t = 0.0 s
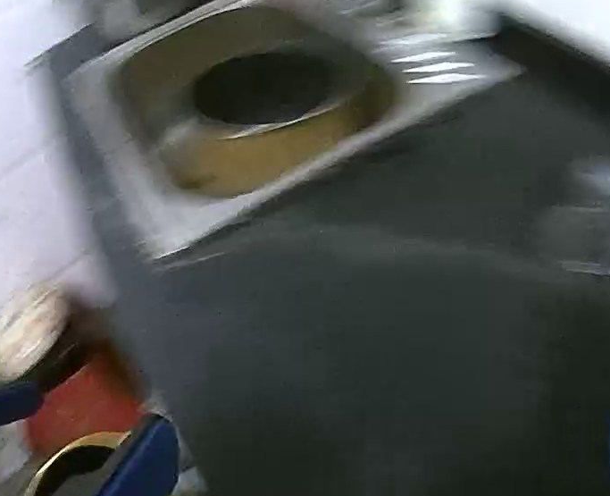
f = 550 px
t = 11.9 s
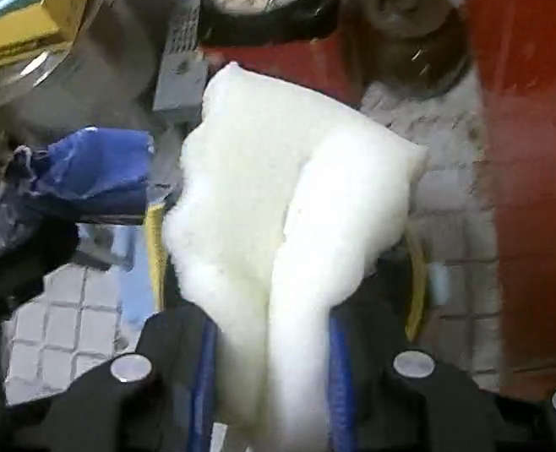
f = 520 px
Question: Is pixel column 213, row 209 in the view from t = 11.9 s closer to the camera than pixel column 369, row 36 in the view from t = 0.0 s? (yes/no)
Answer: yes

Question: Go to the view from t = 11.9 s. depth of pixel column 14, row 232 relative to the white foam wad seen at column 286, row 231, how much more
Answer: 1.8in

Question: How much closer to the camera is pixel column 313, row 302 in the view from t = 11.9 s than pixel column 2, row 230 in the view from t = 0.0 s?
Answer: 37.8in

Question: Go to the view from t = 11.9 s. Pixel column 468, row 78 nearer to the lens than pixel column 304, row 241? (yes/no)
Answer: no

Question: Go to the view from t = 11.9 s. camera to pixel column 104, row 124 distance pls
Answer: 40.3in

